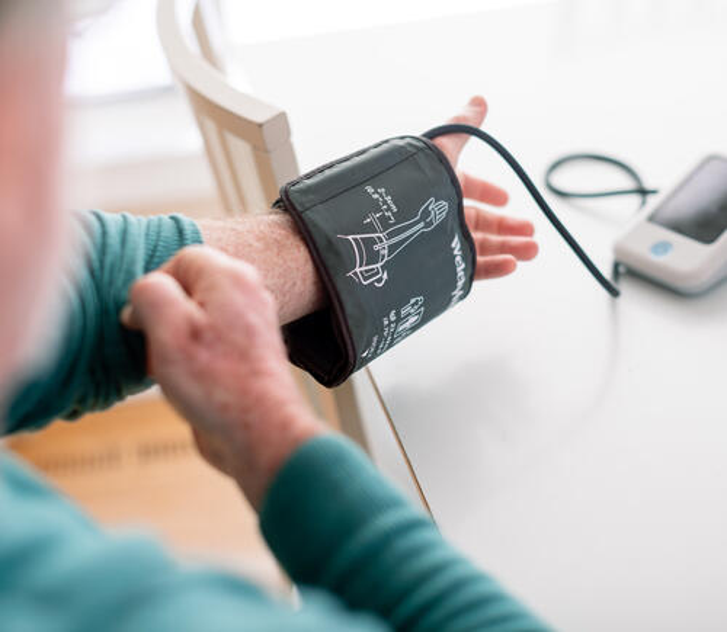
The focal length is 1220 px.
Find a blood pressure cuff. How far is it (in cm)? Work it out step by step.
Pixel: (377, 250)
Opposite edges: (330, 384), (418, 137)
Size in pixels = √((418 − 330)² + (384 − 137)²) = 262 px
True size ≈ 17.0 cm
Distance from the camera = focal length × true size / size in pixels = 1220 × 17.0 / 262 = 79.2 cm
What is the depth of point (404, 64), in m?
1.10
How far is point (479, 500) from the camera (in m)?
0.73
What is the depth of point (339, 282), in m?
0.77
